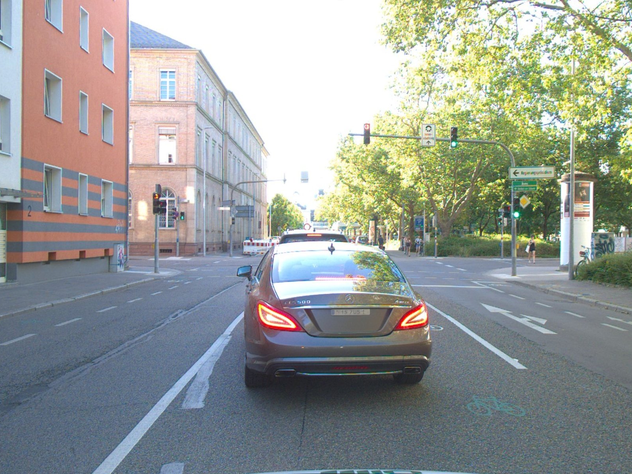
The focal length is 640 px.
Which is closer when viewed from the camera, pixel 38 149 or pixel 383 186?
pixel 38 149

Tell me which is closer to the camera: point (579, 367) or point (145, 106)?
point (579, 367)

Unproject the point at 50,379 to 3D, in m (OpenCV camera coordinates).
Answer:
(-2.93, 1.50, 7.16)

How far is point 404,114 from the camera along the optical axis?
4994 cm

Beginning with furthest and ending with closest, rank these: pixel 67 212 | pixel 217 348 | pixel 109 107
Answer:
pixel 109 107 > pixel 67 212 > pixel 217 348

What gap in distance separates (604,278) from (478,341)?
12.9 m

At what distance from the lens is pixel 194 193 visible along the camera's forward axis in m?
44.4

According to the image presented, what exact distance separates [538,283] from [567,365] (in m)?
13.7

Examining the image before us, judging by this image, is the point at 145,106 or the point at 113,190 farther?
the point at 145,106

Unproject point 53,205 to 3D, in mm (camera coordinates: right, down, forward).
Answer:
(-8399, -968, 20696)

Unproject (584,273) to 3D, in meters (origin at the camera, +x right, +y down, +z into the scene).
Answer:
(9.25, 1.20, 21.72)

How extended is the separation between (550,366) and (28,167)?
1574 centimetres

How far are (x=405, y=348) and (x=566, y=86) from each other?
1826 centimetres

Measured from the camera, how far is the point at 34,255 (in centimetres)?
1884

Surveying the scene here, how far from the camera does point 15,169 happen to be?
1774 centimetres

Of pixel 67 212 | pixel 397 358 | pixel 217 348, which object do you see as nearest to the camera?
pixel 397 358

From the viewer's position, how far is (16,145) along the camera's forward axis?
58.3 feet

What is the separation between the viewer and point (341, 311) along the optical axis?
5663mm

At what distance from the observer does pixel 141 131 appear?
146ft

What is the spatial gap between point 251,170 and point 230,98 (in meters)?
18.0

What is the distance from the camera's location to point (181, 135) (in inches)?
1749

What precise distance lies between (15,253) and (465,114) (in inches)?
1337

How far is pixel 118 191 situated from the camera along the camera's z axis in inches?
1037
